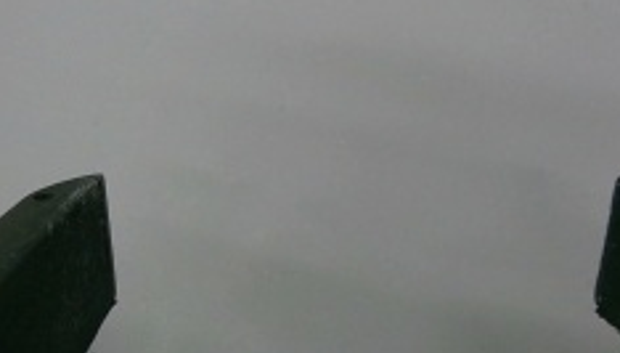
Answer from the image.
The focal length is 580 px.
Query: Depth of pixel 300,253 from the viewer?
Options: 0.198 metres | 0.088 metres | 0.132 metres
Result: 0.132 metres
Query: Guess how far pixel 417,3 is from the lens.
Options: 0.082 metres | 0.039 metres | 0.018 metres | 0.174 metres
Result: 0.174 metres
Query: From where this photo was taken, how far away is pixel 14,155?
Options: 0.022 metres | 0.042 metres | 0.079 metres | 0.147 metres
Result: 0.147 metres
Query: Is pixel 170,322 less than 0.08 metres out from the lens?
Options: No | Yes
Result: No
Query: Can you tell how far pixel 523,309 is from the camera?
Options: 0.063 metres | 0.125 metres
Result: 0.125 metres
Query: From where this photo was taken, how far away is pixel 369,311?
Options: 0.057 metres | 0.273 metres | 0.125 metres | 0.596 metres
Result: 0.125 metres
